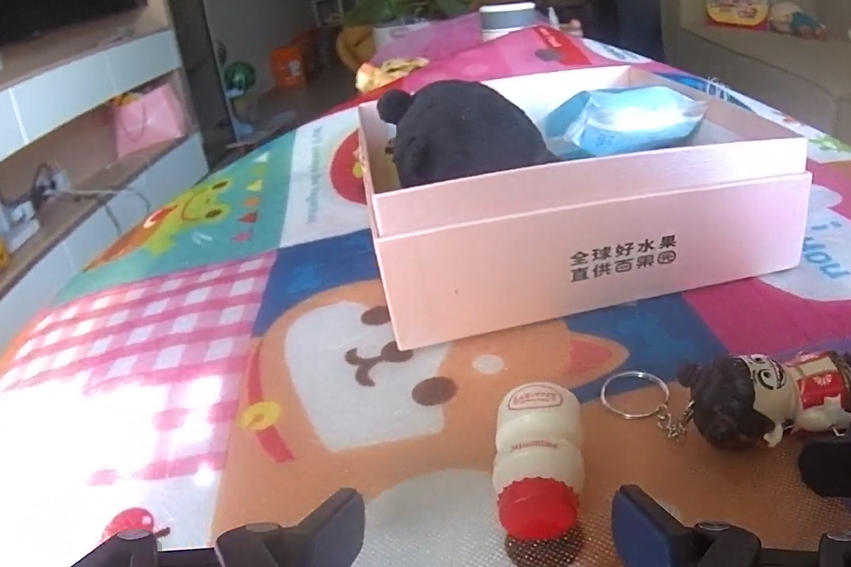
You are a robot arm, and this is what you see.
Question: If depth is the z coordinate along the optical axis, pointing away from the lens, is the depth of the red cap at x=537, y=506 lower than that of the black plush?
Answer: Yes.

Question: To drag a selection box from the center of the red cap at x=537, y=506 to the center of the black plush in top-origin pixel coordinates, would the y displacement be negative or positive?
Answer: Negative.

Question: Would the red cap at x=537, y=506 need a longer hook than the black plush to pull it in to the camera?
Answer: No.

